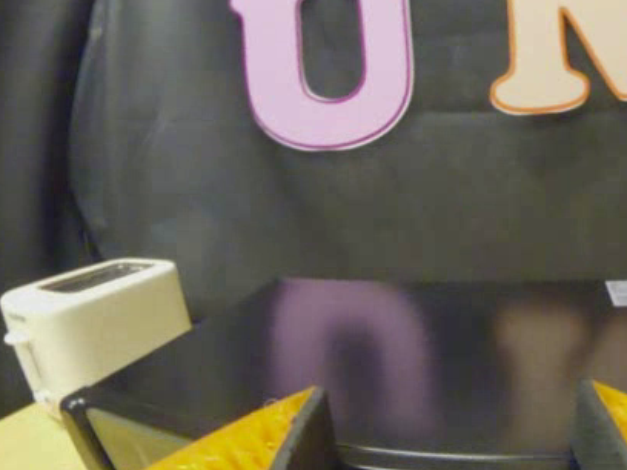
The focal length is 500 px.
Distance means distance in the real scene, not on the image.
As the crow flies, pixel <245, 112> to pixel <463, 332> is 569 mm.
From the lens, pixel <388, 392> is about 191 mm away.
The camera is separated from pixel <265, 427> by 132 mm.
Measured from the camera, the farther of pixel <245, 112> and pixel <537, 120> is pixel <245, 112>.
In camera coordinates, pixel <435, 92> has a depth of 577 mm.
